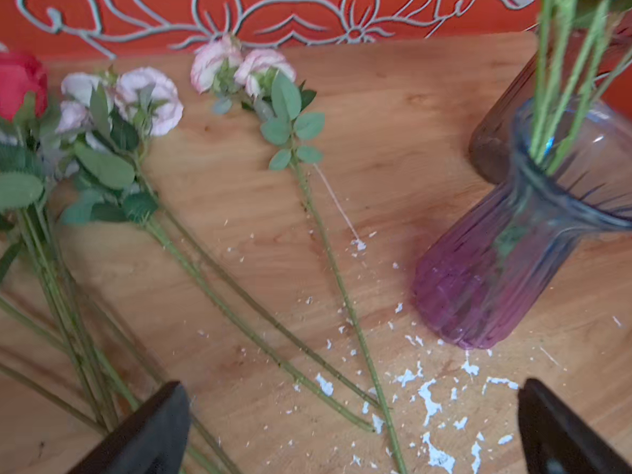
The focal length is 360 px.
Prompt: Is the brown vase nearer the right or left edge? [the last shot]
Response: Right

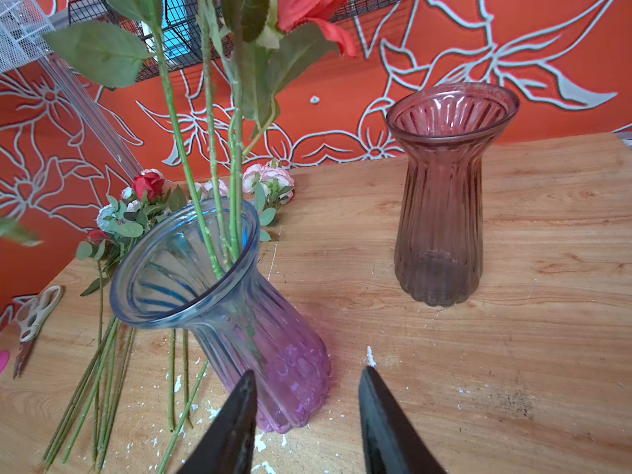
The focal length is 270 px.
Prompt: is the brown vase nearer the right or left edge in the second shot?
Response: Right

